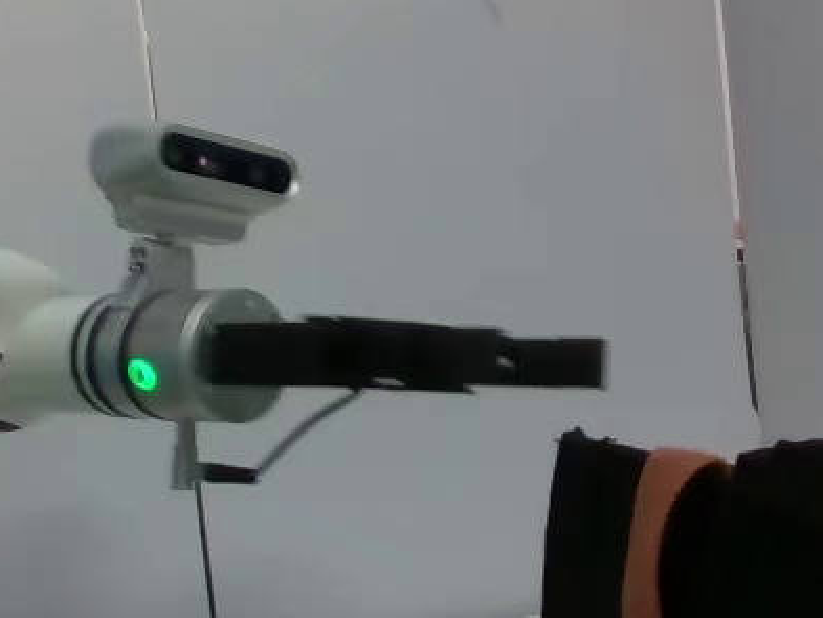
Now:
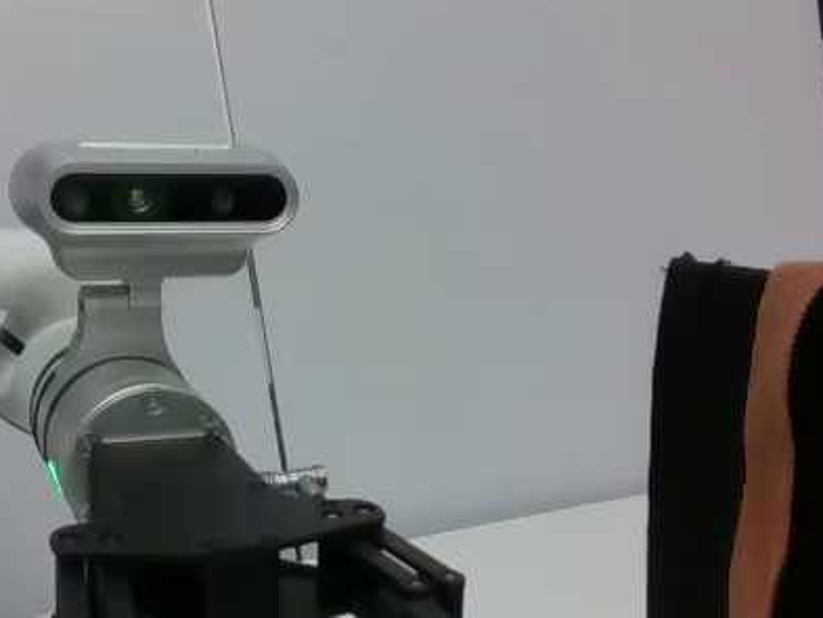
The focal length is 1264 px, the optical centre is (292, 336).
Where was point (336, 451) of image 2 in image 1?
[258, 561]
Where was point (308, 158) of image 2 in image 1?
[244, 275]
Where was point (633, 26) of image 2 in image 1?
[557, 166]
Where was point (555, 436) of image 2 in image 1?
[472, 554]
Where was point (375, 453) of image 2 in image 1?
[297, 565]
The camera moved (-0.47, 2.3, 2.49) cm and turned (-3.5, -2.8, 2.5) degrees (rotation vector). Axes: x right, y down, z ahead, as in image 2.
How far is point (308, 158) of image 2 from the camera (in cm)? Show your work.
Match in image 1: (244, 275)
Lens distortion: small
With the camera's turn undone = (244, 275) rotated by (3.5, 2.8, -2.5) degrees = (301, 198)
Parallax in y = 198 - 158 = 40 px
Pixels from centre = 198 - 336 = -138 px
Depth = (focal length × move down - pixels from centre × move ahead) / parallax = (1264 × 2.3 - (-138) × 2.49) / 40 = (2907.2 - (-343.62)) / 40 = 3250.82 / 40 = 81.3 cm
